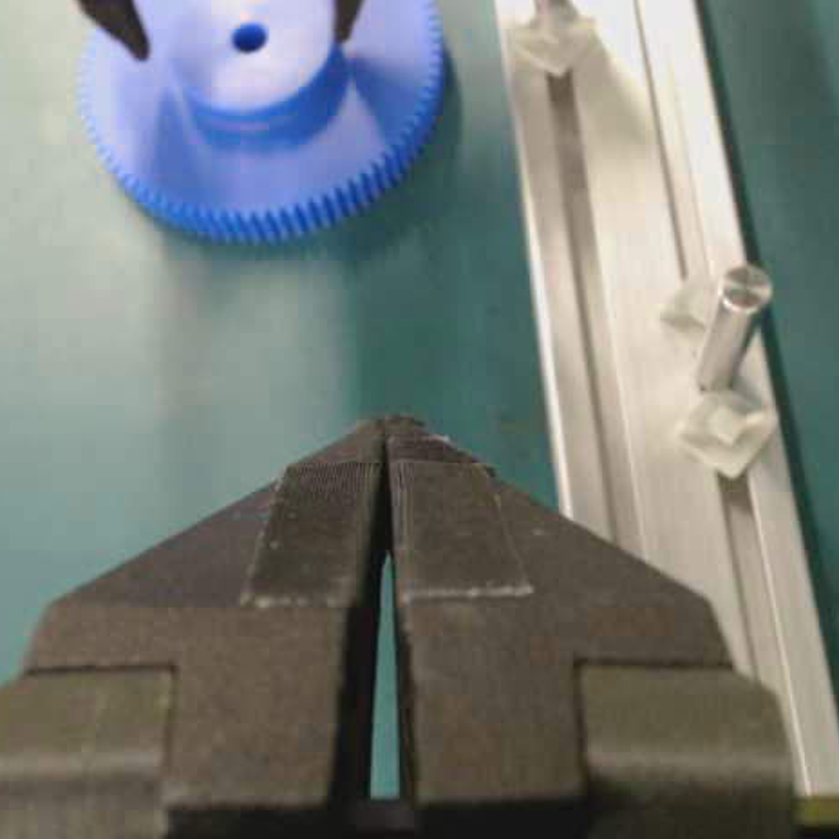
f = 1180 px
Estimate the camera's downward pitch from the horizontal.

69°

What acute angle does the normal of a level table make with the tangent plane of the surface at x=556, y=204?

85°

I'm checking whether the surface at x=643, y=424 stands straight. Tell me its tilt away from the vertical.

75°

